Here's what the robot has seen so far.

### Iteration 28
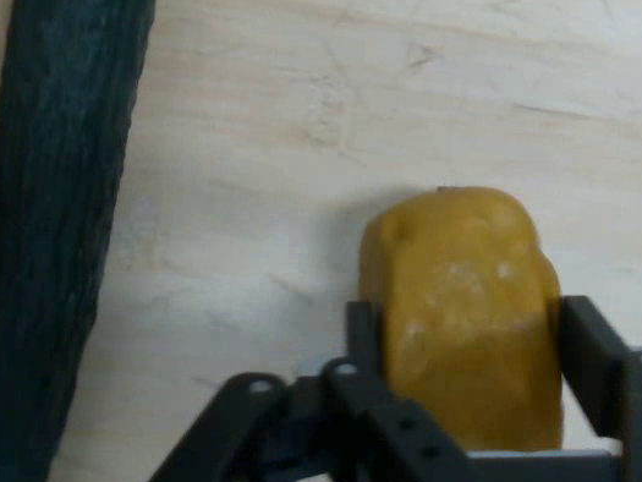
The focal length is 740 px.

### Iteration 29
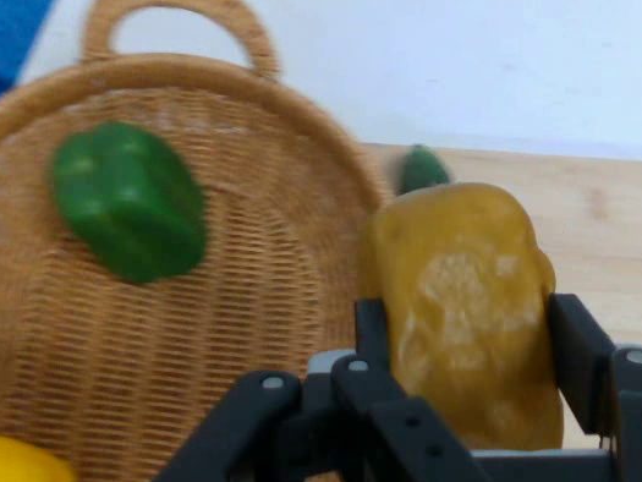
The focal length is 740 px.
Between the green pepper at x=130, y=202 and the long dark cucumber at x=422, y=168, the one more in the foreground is the green pepper.
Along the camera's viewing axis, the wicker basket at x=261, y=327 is 17.1 inches out.
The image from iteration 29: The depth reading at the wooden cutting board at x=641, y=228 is 18.5 inches.
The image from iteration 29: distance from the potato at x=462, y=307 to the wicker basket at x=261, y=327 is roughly 10.7 inches
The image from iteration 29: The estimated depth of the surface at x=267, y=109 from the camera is 17.1 inches.
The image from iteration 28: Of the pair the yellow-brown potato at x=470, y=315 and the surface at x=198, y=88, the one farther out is the surface at x=198, y=88.
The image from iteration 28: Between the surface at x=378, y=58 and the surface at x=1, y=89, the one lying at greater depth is the surface at x=378, y=58.
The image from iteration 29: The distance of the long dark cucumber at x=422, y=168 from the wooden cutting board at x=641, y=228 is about 5.9 inches.
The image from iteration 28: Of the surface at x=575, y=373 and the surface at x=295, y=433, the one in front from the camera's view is the surface at x=295, y=433.
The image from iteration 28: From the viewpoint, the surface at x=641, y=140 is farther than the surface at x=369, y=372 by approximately 4.6 inches.
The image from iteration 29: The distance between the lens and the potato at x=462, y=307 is 6.9 inches.
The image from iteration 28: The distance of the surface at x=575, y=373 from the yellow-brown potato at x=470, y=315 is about 1.1 inches.
